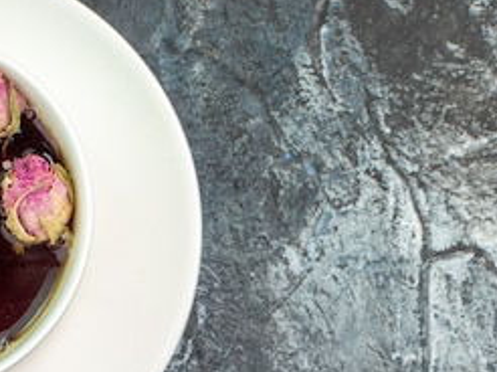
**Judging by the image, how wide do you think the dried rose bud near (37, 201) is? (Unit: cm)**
I'd say 1.9 centimetres.

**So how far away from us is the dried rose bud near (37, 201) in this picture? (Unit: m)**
Approximately 0.435 metres.

